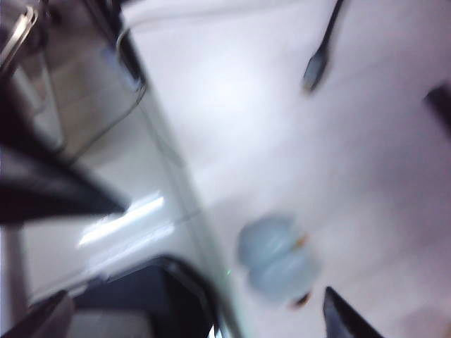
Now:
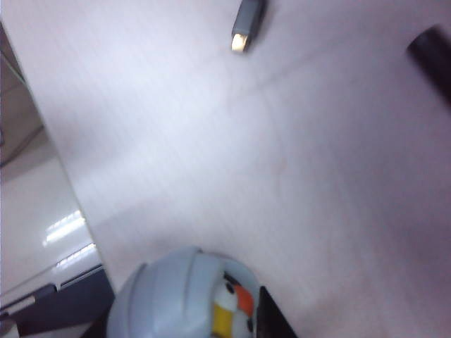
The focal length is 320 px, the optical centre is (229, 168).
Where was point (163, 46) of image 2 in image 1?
[253, 89]
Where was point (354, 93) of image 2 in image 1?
[385, 127]
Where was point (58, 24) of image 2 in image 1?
[181, 70]
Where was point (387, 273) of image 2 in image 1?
[401, 246]
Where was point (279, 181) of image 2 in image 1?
[330, 182]
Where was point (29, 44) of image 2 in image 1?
[161, 82]
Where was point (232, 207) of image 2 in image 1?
[298, 197]
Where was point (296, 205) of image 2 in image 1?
[341, 199]
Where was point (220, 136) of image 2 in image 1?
[290, 150]
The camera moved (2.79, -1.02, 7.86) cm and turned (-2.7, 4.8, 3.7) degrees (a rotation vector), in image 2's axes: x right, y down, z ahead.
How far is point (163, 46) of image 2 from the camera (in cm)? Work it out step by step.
Match in image 1: (253, 89)
Lens distortion: small
Corrected for the turn = (253, 89) rotated by (2.7, -4.8, -3.7) degrees = (221, 72)
Disparity in x = 221 − 163 = 58 px
Pixels from centre = 221 − 229 = -8 px
Depth = (focal length × move right − pixels from centre × move ahead) ÷ disparity = (320 × 2.79 − (-8) × 7.86) ÷ 58 = (892.8 − (-62.88)) ÷ 58 = 955.68 ÷ 58 = 16.5 cm
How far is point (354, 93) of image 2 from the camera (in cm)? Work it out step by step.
Match in image 1: (385, 127)
Lens distortion: small
Corrected for the turn = (385, 127) rotated by (2.7, -4.8, -3.7) degrees = (351, 104)
Disparity in y = 104 − 93 = 11 px
Pixels from centre = 104 − 168 = -64 px
Depth = (focal length × move down − pixels from centre × move ahead) ÷ disparity = (320 × (-1.02) − (-64) × 7.86) ÷ 11 = (-326.4 − (-503.04)) ÷ 11 = 176.64 ÷ 11 = 16.1 cm
